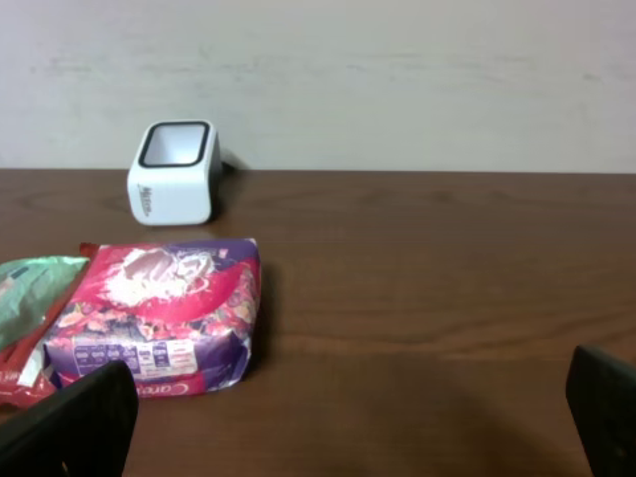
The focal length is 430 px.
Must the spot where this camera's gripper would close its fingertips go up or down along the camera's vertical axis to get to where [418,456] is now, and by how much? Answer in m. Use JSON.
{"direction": "down", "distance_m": 0.094}

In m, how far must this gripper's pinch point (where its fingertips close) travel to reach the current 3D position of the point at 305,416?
0.199

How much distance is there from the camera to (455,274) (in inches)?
15.61

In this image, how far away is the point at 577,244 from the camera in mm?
429

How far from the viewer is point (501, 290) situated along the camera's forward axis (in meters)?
0.373

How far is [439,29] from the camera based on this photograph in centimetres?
50.5

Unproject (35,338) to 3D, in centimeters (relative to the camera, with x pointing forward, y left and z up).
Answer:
(30.4, 19.3, -6.9)

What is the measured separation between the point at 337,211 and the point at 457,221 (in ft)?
0.457

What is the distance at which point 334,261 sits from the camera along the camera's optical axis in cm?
42.2

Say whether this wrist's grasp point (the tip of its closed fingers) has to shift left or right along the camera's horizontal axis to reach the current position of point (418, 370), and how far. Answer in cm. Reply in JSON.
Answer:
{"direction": "right", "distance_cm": 6.6}

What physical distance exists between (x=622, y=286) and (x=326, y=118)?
391mm

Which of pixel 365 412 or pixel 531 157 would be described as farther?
pixel 531 157

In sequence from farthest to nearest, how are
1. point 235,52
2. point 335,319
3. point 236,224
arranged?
point 235,52 → point 236,224 → point 335,319

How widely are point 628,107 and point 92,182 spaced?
726 millimetres

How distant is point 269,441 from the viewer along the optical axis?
26.3 centimetres

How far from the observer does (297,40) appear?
529 millimetres

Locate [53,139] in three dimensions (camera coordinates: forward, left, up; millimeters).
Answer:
(630, 376, 141)

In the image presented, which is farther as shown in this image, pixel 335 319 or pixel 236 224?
pixel 236 224

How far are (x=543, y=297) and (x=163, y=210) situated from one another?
0.395 m

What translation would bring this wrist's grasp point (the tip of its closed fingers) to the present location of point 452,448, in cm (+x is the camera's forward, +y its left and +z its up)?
(15.7, -7.5, -9.1)

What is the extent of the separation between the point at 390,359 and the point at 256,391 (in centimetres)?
9.8

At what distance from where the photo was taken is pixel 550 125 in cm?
55.2

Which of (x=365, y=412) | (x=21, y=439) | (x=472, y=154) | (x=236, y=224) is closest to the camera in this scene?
(x=21, y=439)

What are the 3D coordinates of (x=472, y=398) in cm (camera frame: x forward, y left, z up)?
(28.1, -10.3, -10.7)

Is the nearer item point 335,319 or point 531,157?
point 335,319

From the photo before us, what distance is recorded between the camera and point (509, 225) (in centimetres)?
46.5

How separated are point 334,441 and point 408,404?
2.17 inches
